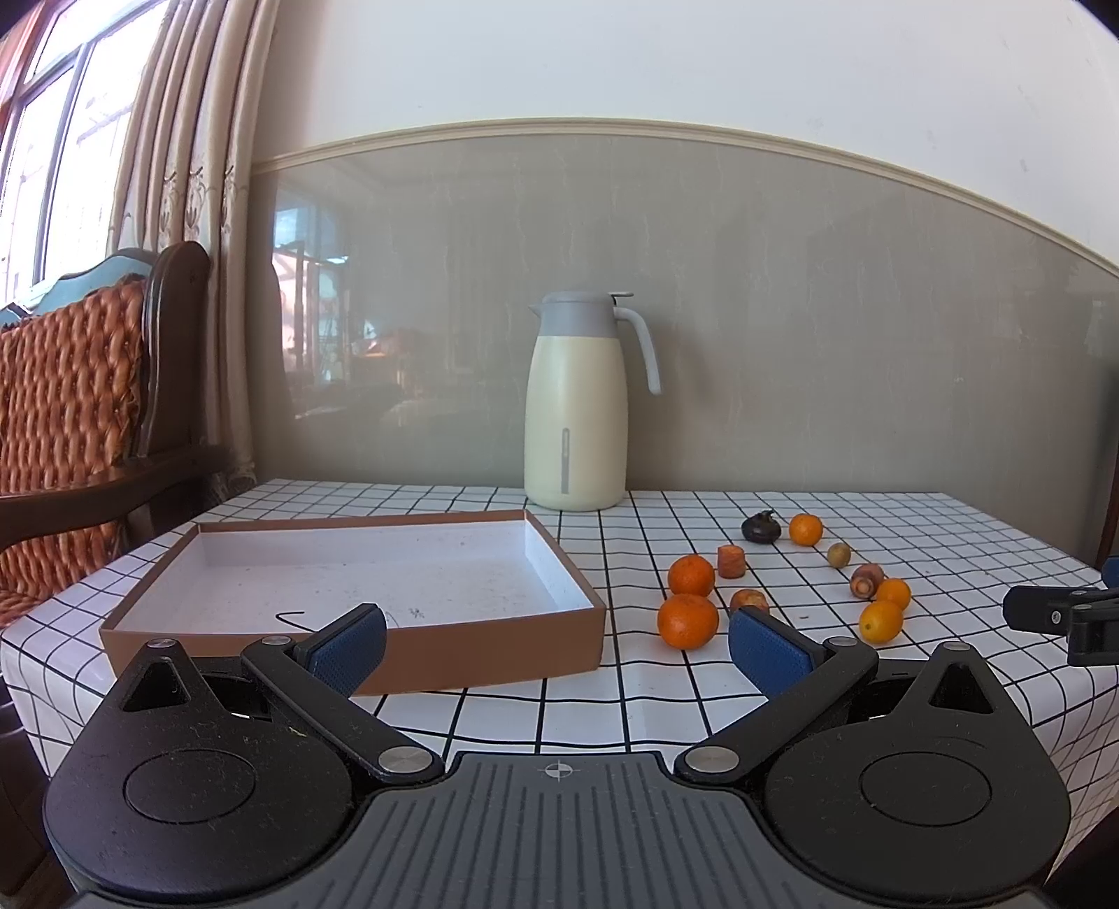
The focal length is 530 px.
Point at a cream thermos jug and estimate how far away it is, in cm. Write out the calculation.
Position in the image: (577, 408)
Edge pixels: (589, 509), (596, 292)
Span in pixels = √((596 - 589)² + (509 - 292)²) = 217 px
Physical span ≈ 27.0 cm
Distance = focal length × physical span / span in pixels = 530 × 27.0 / 217 = 65.9 cm
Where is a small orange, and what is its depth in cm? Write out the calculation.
Position in the image: (685, 617)
Edge pixels: (688, 594), (688, 649)
Span in pixels = 649 - 594 = 55 px
Physical span ≈ 3.8 cm
Distance = focal length × physical span / span in pixels = 530 × 3.8 / 55 = 36.6 cm
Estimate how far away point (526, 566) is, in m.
0.485
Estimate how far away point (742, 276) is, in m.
0.718
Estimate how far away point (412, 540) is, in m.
0.483
